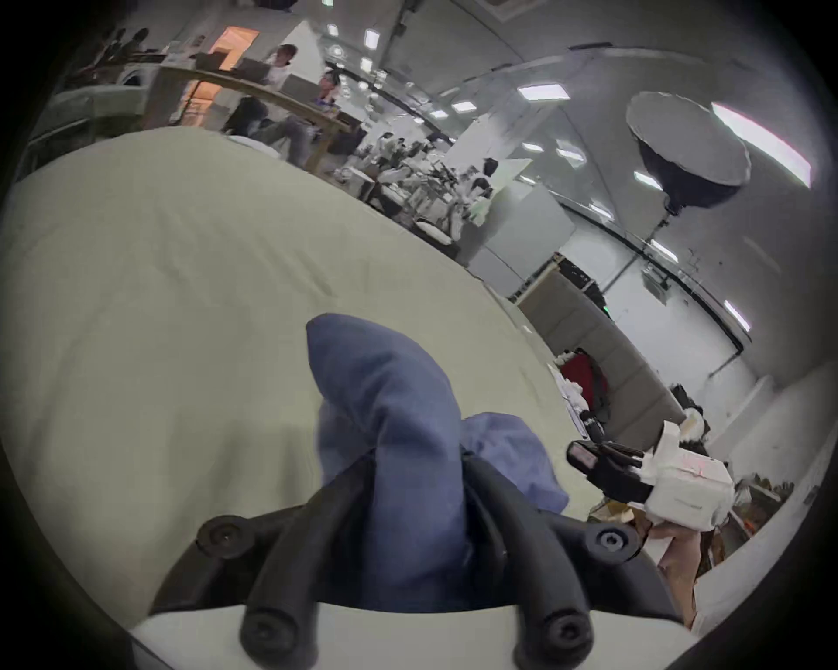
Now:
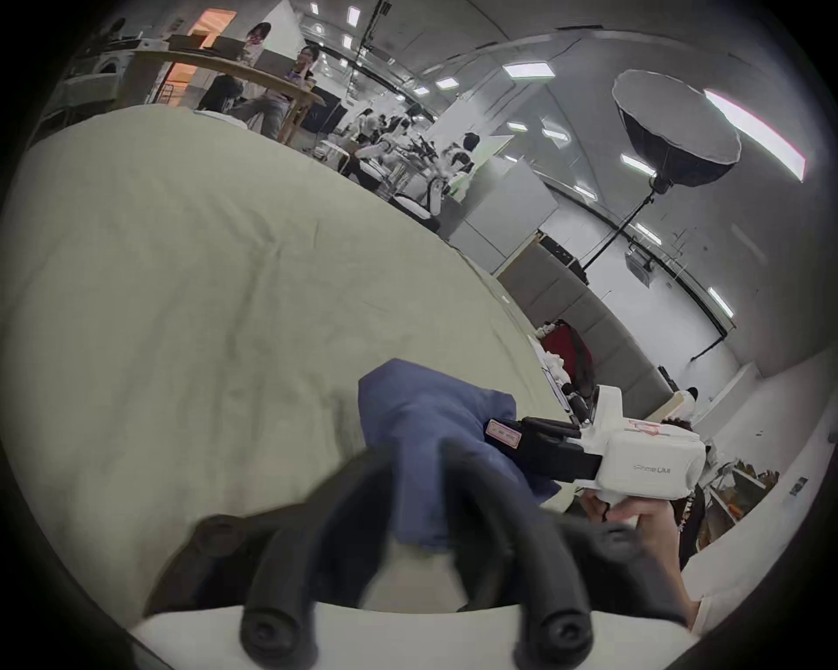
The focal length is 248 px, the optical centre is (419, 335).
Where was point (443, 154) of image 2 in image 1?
[462, 179]
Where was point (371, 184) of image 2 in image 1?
[393, 210]
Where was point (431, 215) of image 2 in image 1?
[452, 241]
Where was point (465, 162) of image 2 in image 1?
[485, 187]
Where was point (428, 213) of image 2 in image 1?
[449, 239]
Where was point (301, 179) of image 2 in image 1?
[339, 218]
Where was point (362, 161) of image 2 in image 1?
[383, 186]
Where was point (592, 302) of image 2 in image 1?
[609, 330]
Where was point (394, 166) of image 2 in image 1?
[414, 190]
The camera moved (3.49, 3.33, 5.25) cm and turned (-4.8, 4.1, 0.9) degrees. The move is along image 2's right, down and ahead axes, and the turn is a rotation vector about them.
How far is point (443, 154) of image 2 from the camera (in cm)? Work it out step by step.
Match in image 1: (462, 179)
Lens distortion: too large to triangulate
Depth by eye: about 236.2 cm
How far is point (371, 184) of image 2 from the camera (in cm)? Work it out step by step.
Match in image 1: (393, 210)
Lens distortion: too large to triangulate
Depth by eye: about 310.3 cm
